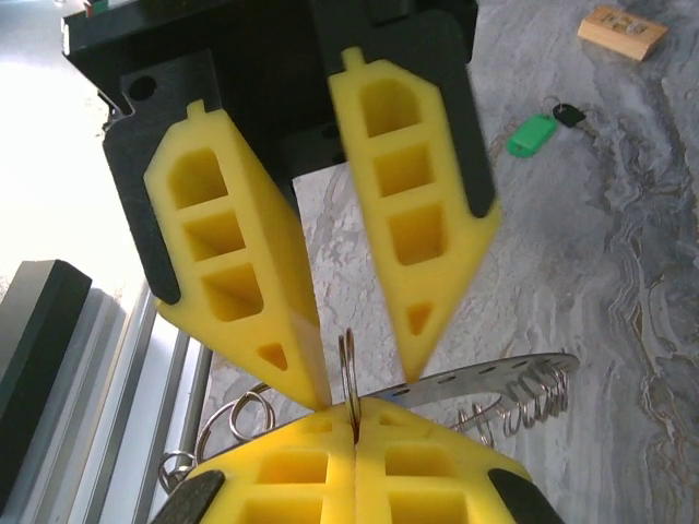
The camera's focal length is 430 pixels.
(1) If the robot was trying to centre the small wooden block near (620, 27), did its aim overshoot to the left? Answer in JSON.
Solution: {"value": "yes"}
(2) Suppose a hand presses on the camera-view left side of the small wooden block near (620, 27) and shoves it sideways; will the small wooden block near (620, 27) go toward the gripper or away from the gripper? Answer in JSON.
Solution: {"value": "away from the gripper"}
